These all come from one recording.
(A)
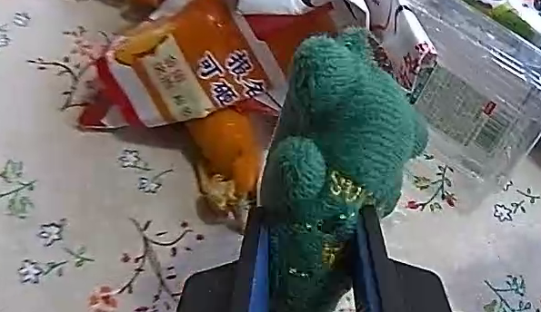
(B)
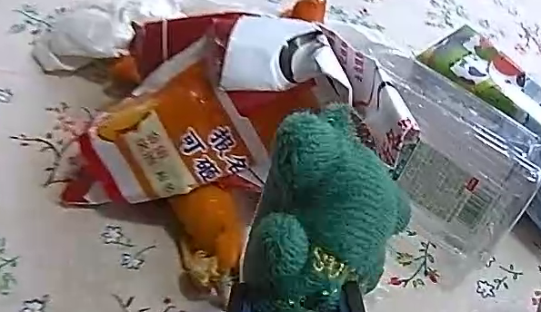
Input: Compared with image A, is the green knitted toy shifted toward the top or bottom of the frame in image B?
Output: bottom
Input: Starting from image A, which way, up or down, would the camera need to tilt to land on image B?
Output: up
